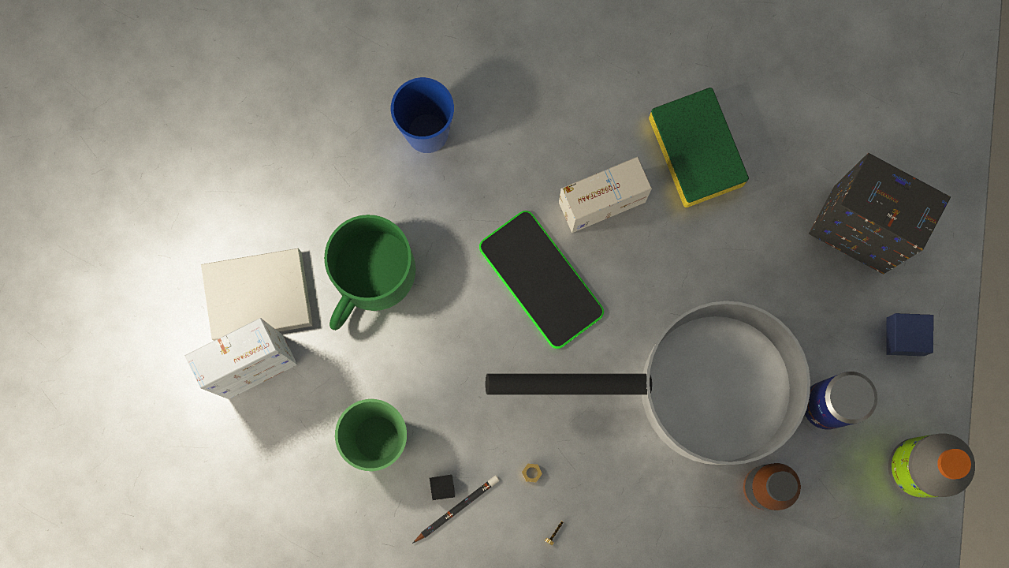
The z-distance from the camera to the box at 241,360 is 5 feet.
Judging by eye, the bottle at 932,465 is 5 feet from the camera.
distance from the box at 241,360 to the cube at 442,487 is roughly 1 foot
The distance from the bottle at 932,465 to the mug at 368,266 is 2 feet.
